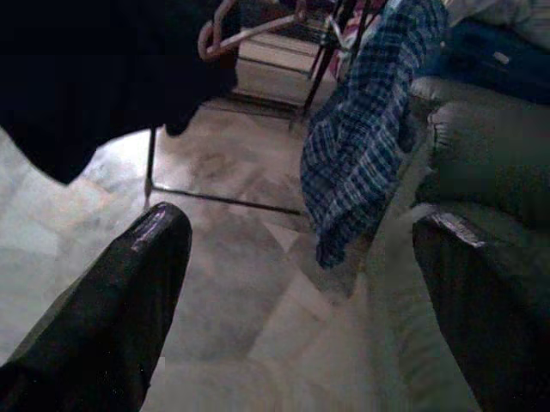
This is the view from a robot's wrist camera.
Along the camera's viewing axis, the plaid shirt @ 369,145 is 47.0 cm out.
The distance of the plaid shirt @ 369,145 from the surface at 87,144 is about 38.0 cm.
Between the surface at 171,183 and the surface at 273,363, the distance is 63.6 cm.
The depth of the surface at 1,215 is 89.0 cm.
From the viewpoint of this photo, the surface at 372,142 is 46.8 cm away.
